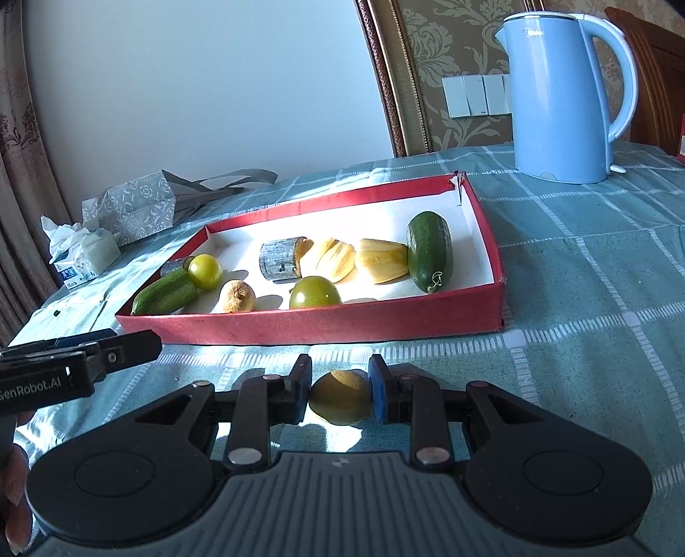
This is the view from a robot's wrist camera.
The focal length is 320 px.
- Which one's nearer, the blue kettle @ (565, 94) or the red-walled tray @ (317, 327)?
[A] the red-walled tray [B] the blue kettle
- [A]
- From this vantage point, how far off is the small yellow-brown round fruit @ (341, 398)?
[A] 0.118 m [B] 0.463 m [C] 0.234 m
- [A]
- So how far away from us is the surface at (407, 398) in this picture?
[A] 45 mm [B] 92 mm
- [B]
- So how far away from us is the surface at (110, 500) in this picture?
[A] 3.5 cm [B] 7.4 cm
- [A]
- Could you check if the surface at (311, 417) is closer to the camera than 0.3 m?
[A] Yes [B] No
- [A]
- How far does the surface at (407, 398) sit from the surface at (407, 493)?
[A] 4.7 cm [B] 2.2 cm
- [A]
